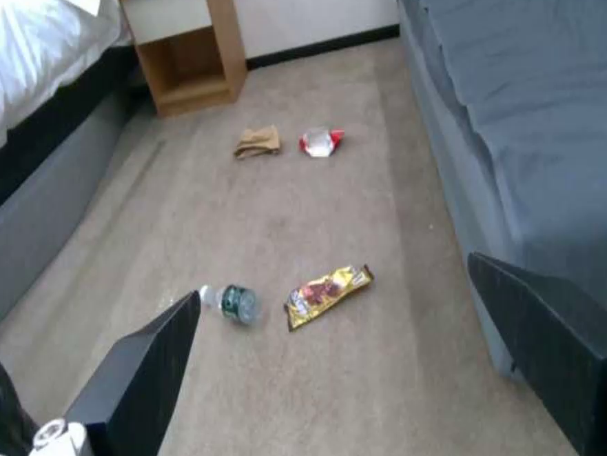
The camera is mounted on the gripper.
Q1. Identify the one closer to the camera: the point at [50, 167] or the point at [448, 358]. Answer in a sentence.
A1. Pretty sure it's the point at [448, 358].

Q2. The point at [8, 50] from the point at [144, 434], distance? Tell me briefly.
A2. Roughly 128.5 centimeters.

Q3. What's the depth to the point at [123, 49]? Tell me briefly.
A3. 154.5 centimeters or so.

